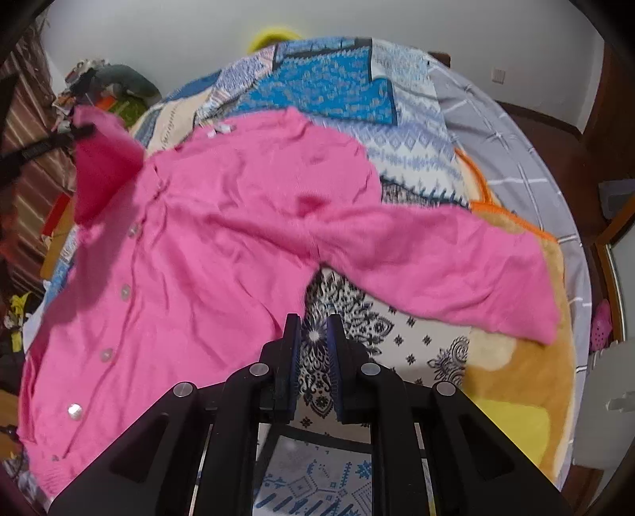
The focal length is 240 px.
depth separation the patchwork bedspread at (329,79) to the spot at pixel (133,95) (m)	0.65
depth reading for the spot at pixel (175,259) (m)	0.17
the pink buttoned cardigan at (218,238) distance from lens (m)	0.17
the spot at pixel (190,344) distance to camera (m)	0.14
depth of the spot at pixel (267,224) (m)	0.17
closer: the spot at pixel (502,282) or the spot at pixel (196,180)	spot at pixel (502,282)
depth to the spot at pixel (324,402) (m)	0.14
